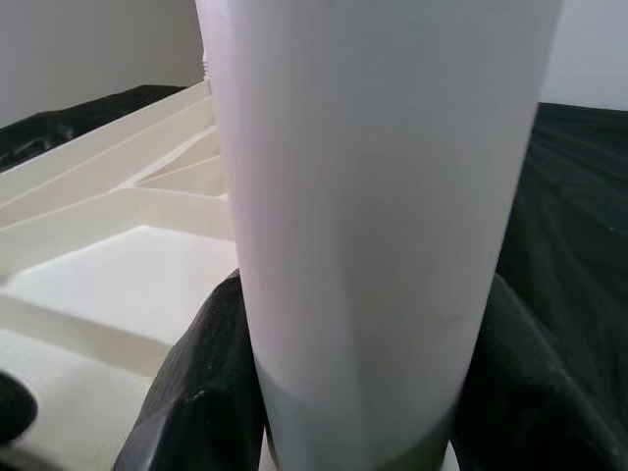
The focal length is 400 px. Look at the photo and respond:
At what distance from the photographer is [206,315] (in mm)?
67

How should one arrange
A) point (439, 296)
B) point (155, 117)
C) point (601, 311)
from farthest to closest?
1. point (155, 117)
2. point (601, 311)
3. point (439, 296)

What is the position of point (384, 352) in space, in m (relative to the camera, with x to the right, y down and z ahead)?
(0.009, 0.016, 0.052)

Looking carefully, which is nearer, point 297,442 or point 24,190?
point 297,442

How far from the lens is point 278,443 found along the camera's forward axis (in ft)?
0.22

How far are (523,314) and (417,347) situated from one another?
0.068ft

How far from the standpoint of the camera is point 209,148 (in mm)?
383

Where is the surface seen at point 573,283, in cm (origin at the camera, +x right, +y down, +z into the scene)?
(14.6, 2.9, 22.2)

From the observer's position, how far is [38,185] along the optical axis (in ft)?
0.93

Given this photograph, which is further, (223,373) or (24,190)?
(24,190)

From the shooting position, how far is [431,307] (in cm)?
5.2

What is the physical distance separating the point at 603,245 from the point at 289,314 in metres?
0.27

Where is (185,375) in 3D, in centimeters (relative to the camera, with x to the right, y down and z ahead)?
(-1.8, 2.0, 5.6)

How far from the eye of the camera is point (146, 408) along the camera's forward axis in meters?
0.06

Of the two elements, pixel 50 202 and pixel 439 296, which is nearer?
pixel 439 296

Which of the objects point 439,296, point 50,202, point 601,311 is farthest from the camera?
point 50,202

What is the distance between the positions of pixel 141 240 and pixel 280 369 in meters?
0.22

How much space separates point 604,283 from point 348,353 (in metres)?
0.23

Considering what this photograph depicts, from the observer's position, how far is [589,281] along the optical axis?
0.730 feet

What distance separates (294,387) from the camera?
0.06m

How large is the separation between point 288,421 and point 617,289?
0.23m

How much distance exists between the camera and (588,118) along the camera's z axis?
0.42 m
